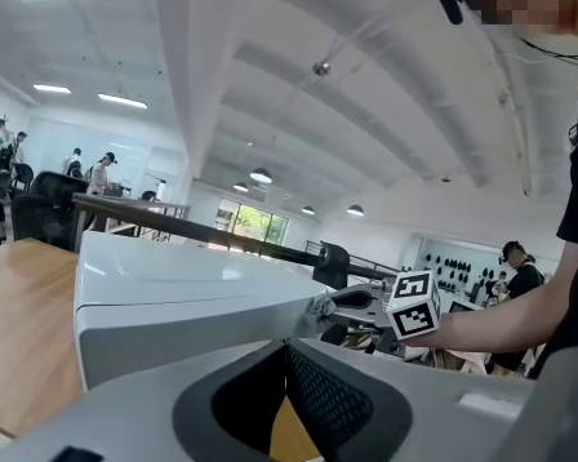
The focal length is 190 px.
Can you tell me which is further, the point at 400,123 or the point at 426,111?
the point at 400,123

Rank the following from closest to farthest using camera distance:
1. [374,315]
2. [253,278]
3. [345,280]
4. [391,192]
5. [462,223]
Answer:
[374,315]
[253,278]
[345,280]
[462,223]
[391,192]

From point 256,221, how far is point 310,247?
1774 millimetres

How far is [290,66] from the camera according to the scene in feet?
8.64

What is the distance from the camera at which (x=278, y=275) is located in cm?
42.9

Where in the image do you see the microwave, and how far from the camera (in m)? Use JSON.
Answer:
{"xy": [178, 294], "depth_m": 0.184}

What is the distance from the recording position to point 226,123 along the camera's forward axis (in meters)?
4.41

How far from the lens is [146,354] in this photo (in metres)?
0.12

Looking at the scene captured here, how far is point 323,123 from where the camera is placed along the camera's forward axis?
3853 mm

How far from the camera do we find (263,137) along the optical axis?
187.93 inches

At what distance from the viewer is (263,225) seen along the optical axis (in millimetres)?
5675

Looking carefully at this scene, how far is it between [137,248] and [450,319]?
0.53 meters

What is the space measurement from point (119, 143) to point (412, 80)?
621.4cm

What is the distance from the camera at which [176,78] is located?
1.35 m

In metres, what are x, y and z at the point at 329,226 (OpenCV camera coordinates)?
(1.279, -0.147, 6.070)

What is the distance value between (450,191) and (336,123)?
346.3 centimetres

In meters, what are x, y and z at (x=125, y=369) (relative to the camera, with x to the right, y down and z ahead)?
(-0.127, 0.106, 0.103)

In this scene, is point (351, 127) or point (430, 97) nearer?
point (430, 97)
